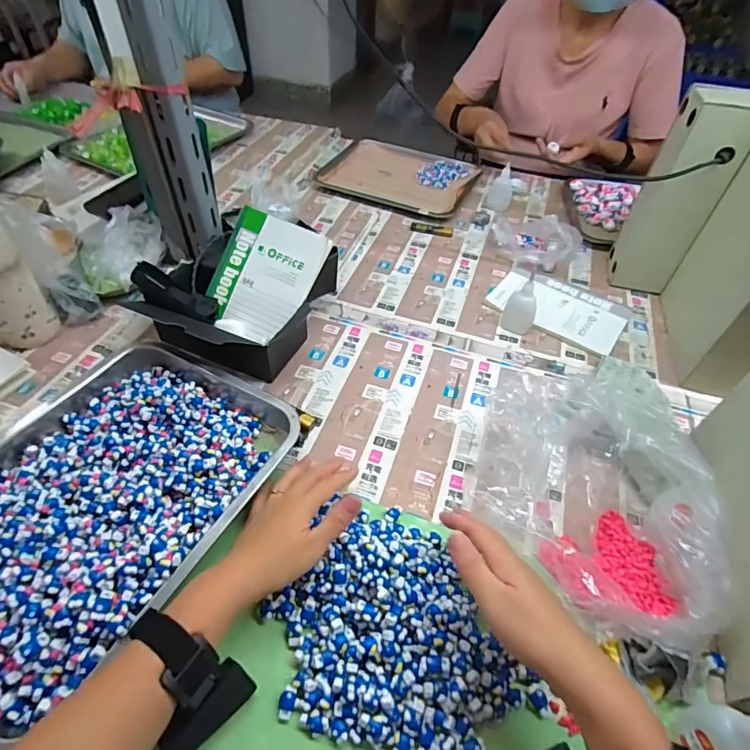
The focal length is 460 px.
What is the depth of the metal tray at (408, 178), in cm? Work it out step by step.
Opposite edges: (329, 161), (465, 195)
Real size ≈ 30.5 cm
Size in the image = √((465 - 329)² + (195 - 161)²) = 140 px
Depth = focal length · real size / size in the image = 460 · 30.5 / 140 = 100.2 cm
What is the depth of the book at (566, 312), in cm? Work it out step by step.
Opposite edges: (498, 284), (619, 338)
Real size ≈ 20.6 cm
Size in the image = √((619 - 498)² + (338 - 284)²) = 133 px
Depth = focal length · real size / size in the image = 460 · 20.6 / 133 = 71.2 cm
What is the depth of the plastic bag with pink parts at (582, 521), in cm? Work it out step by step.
Opposite edges: (498, 384), (727, 613)
Real size ≈ 31.5 cm
Size in the image = √((727 - 498)² + (613 - 384)²) = 324 px
Depth = focal length · real size / size in the image = 460 · 31.5 / 324 = 44.7 cm
